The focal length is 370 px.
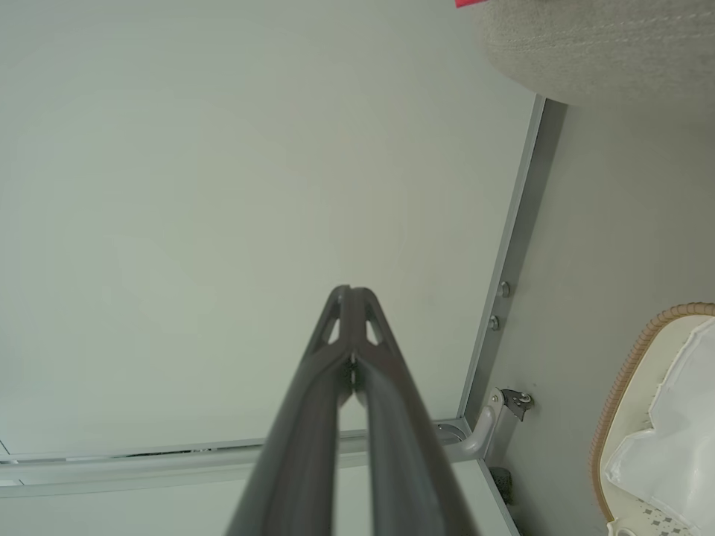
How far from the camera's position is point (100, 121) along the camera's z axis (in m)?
0.536

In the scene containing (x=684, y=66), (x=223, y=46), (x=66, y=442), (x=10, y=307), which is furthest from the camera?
(x=66, y=442)

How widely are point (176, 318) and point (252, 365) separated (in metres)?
0.194

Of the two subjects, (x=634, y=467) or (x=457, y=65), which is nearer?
(x=634, y=467)

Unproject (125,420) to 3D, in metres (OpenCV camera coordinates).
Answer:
(-0.552, 0.363, 0.833)

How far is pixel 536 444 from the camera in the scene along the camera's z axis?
785 mm

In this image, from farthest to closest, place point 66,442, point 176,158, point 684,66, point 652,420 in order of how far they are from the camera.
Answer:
point 66,442, point 176,158, point 652,420, point 684,66

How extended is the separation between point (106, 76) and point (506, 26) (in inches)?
21.61

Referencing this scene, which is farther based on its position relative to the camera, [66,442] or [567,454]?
[66,442]

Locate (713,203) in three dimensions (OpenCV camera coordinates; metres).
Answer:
(0.422, -0.076, 0.435)

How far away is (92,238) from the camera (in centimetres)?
61.5

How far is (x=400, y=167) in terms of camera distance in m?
0.650

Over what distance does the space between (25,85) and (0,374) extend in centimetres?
60.3

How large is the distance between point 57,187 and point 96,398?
493mm

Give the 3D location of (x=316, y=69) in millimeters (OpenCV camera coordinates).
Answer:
(-63, -308, 558)

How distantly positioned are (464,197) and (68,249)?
0.728 metres

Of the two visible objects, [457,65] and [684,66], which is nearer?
[684,66]

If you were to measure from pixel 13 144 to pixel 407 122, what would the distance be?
629 mm

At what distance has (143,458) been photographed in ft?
2.688

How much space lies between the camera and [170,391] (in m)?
0.806

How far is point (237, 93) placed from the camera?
55.7 cm

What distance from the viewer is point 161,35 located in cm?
50.3

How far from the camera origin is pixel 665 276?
0.498 meters
